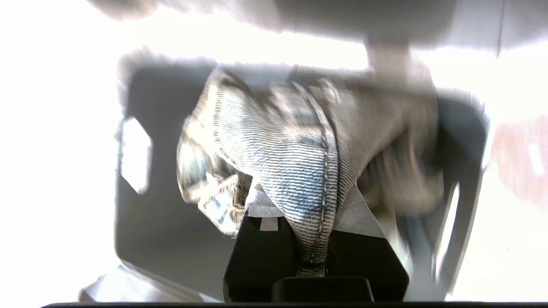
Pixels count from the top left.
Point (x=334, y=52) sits 514 mm from the camera.
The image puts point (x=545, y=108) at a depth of 412 mm.
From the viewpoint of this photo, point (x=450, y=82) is 454 mm away.
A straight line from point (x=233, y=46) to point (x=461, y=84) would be 431 mm long.
